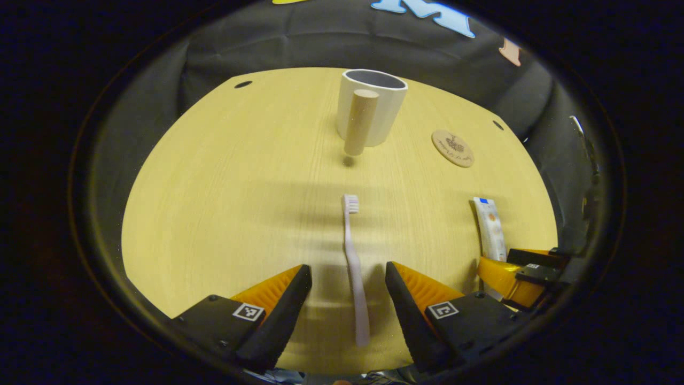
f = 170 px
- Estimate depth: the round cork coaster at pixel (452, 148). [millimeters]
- 247 millimeters
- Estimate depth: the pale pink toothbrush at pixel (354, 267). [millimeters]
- 149 millimeters
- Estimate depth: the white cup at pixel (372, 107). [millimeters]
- 134 millimeters
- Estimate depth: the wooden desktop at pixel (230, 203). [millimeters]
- 177 millimeters
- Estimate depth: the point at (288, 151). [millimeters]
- 220 millimeters
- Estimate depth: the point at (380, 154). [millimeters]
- 228 millimeters
